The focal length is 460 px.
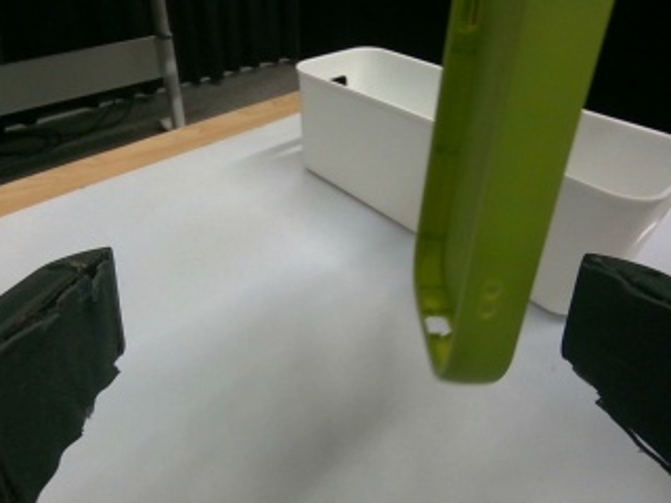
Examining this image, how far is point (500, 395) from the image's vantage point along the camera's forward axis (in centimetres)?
25.3

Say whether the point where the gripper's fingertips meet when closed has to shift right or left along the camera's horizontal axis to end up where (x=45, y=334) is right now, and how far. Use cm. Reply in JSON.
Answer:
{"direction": "left", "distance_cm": 4.3}

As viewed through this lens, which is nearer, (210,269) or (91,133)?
(210,269)

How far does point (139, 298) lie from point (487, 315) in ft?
0.823

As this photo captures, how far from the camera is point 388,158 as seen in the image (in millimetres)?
337

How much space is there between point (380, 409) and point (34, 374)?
0.202 meters

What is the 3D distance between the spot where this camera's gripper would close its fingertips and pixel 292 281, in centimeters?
20.0

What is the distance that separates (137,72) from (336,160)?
1.596 metres

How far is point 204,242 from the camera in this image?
34.0cm

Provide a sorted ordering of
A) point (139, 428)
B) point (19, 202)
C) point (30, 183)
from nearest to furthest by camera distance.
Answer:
point (139, 428), point (19, 202), point (30, 183)

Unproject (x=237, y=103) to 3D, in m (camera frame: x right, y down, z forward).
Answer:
(-0.480, -0.725, 2.201)

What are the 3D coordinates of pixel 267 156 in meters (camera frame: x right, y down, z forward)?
(-0.069, -0.095, 0.451)

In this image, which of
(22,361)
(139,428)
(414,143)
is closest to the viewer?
(22,361)

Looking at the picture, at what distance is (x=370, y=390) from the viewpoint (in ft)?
0.817

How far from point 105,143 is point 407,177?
1.833m

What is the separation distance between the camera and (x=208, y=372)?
25.0 cm

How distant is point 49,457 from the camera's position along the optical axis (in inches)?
2.51

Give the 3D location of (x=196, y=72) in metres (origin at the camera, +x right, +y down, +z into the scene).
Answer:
(-0.728, -0.934, 2.316)

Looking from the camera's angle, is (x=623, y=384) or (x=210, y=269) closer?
(x=623, y=384)

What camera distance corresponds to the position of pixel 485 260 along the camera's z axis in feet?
0.301

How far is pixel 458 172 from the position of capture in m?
0.152

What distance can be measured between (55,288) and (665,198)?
0.893ft

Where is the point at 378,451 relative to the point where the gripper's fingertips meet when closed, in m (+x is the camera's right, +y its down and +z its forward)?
(0.020, 0.090, 0.109)

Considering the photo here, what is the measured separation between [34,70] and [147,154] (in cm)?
131.4

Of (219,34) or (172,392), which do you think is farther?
(219,34)

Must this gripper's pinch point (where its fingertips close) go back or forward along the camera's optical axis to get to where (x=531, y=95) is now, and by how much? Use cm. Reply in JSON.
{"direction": "back", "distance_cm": 3.3}

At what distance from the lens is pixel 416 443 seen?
0.227 meters
